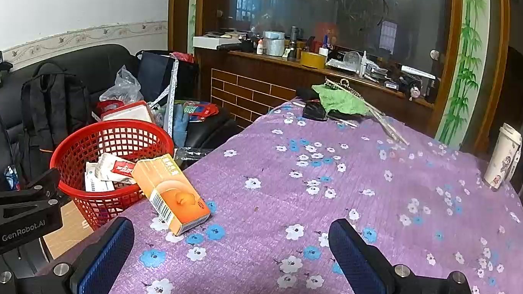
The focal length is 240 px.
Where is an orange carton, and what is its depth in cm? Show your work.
Location: (160, 178)
Opposite edges: (152, 204), (187, 179)
Size in pixels = sqrt((187 - 152)^2 + (204 - 179)^2) = 43 px
Actual size: about 5.2 cm
Distance from the camera = focal length * actual size / size in pixels = 240 * 5.2 / 43 = 29.0 cm
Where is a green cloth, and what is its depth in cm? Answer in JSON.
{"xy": [341, 100], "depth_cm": 58.6}
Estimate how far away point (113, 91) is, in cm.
100.1
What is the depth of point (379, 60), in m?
0.806
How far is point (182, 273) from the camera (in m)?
0.215
